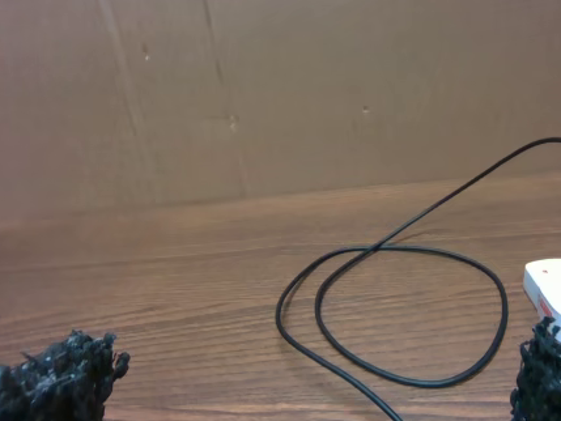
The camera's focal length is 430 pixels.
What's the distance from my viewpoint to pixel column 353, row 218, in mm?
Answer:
about 546 mm
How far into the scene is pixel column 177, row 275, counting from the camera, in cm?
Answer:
about 50.1 cm
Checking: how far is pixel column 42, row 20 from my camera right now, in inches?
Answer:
about 23.6 in
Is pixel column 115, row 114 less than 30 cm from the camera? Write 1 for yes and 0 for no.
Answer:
0
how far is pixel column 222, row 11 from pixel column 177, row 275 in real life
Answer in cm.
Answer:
about 34.5 cm
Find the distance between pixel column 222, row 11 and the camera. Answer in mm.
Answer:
about 561 mm
